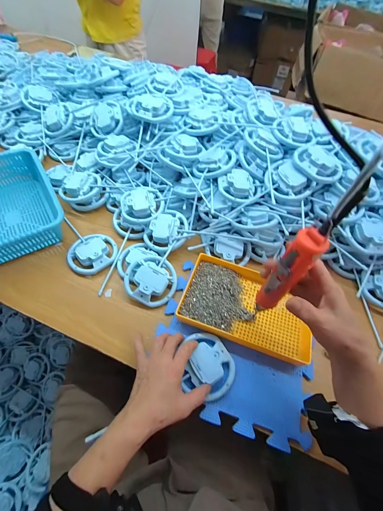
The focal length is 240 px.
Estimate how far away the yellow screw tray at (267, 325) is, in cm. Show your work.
Edge pixels: (183, 291), (311, 341)
Physical size: about 26.8 cm
Size in the image = sqrt((311 - 183)^2 + (341 - 291)^2) = 137 px
Depth = focal length * physical size / size in the image = 240 * 26.8 / 137 = 46.9 cm
